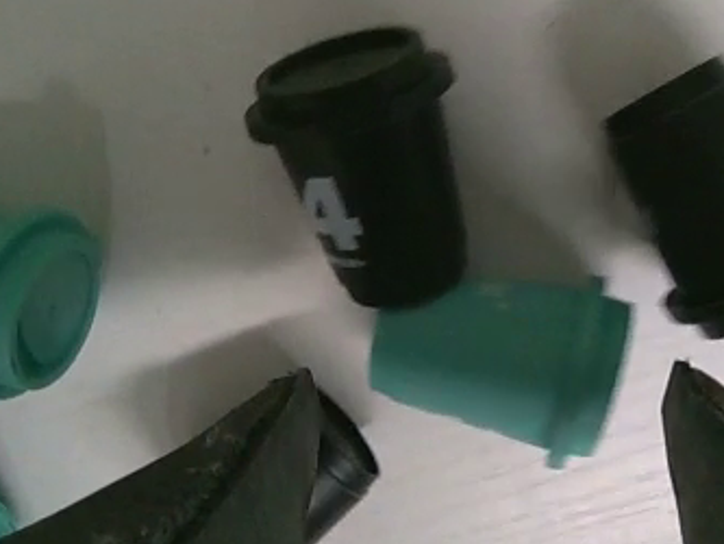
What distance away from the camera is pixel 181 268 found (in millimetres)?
175

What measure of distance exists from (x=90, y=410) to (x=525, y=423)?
96 mm

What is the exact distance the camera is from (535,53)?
15.2 cm

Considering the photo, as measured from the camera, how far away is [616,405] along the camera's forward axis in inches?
6.82

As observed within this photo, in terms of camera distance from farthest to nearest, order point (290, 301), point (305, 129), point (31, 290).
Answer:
point (290, 301)
point (31, 290)
point (305, 129)

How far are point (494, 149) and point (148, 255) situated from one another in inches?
2.84

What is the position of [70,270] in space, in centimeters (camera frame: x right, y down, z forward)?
(-5.4, 0.0, 16.4)

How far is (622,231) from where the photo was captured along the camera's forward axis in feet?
0.527

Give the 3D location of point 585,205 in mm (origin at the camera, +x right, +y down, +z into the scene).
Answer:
(43, -13, 160)

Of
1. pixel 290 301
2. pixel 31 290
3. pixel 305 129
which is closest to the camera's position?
pixel 305 129

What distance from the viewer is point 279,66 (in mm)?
148

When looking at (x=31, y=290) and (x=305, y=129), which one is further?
(x=31, y=290)

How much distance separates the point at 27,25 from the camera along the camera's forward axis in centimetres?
16.2

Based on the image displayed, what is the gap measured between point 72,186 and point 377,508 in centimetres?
9.2

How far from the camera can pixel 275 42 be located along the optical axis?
0.157 metres

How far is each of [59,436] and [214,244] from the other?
0.190ft

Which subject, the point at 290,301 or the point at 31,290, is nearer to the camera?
the point at 31,290

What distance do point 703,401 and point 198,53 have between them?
4.21 inches

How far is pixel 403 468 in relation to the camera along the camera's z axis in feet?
0.605

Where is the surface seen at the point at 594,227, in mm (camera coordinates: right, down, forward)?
(45, -9, 161)

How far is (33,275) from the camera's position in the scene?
0.153 meters

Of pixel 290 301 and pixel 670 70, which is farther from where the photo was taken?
pixel 290 301

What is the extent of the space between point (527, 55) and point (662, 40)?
24 millimetres
